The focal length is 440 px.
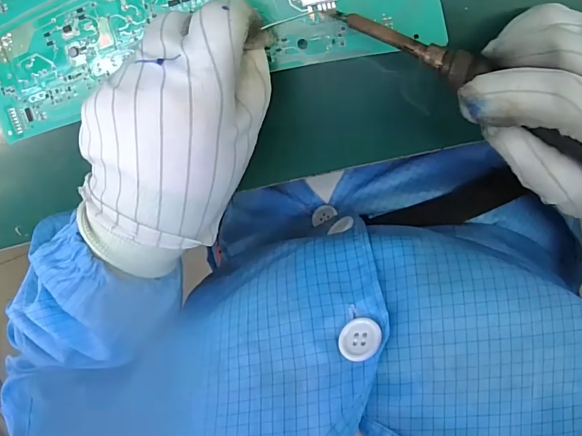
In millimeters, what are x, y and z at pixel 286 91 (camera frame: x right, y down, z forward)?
(-1, -76, 260)

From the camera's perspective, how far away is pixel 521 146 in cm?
17.4

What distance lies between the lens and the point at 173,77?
0.172 metres

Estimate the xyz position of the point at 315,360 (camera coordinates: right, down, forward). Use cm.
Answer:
(1.3, 6.3, 19.1)

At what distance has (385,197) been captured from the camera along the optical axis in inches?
12.08

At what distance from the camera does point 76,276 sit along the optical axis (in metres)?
0.213

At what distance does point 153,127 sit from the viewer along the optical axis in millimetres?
176

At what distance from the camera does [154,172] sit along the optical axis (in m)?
0.184

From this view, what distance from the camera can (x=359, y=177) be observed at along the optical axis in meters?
0.318

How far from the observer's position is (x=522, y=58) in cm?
16.2

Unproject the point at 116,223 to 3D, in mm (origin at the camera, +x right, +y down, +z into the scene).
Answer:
(-83, 2, 198)

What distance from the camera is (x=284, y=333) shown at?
0.658 ft
